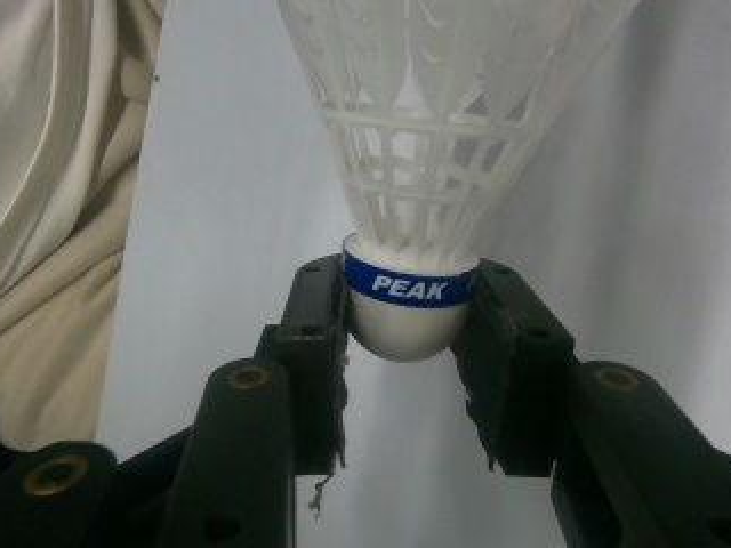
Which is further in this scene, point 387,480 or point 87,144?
point 87,144

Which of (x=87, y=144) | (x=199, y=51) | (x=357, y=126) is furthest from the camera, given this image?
(x=87, y=144)

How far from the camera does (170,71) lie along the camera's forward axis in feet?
0.591

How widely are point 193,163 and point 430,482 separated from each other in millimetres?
150

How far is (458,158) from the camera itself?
6.6 centimetres

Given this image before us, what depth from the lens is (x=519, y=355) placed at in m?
0.068

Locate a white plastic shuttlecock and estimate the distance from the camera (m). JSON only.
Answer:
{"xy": [442, 138], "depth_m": 0.062}

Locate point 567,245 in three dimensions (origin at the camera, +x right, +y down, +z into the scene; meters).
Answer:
(0.075, -0.011, 0.185)

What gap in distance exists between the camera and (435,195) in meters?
0.066

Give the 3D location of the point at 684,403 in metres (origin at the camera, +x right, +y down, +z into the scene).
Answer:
(0.120, 0.049, 0.189)

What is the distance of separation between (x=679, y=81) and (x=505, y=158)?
0.527ft

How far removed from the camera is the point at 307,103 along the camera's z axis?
0.594 ft

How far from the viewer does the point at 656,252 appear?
0.186m

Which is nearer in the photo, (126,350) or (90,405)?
(126,350)

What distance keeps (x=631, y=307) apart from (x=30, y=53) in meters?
0.259

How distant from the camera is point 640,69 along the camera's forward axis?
0.183m

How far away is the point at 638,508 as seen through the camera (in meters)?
0.049

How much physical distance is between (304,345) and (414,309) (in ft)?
0.055
